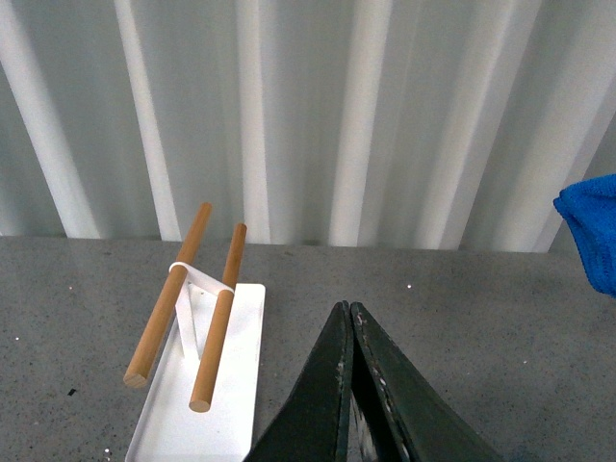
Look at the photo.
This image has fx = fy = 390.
the white stand @ (x=226, y=386) camera distance	396 millimetres.
the desktop @ (x=500, y=319) z distance from camera	514 millimetres.
distance to the spot at (x=251, y=184) minus distance to the spot at (x=484, y=72)	100 millimetres.
depth to the spot at (x=435, y=420)	61 millimetres.
